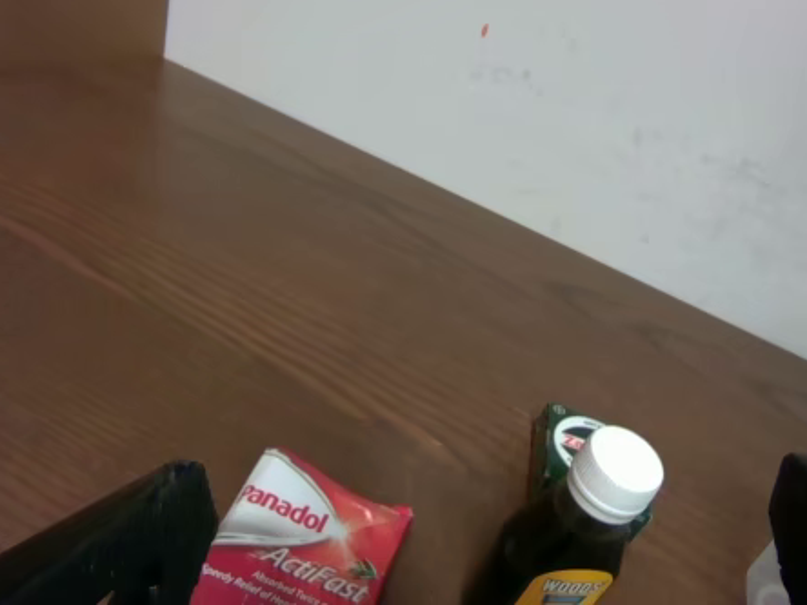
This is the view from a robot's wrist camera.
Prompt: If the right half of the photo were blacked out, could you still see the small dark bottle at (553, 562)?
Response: No.

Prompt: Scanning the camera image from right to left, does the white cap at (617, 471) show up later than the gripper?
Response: No.

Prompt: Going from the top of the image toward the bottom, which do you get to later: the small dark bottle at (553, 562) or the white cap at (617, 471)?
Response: The small dark bottle.

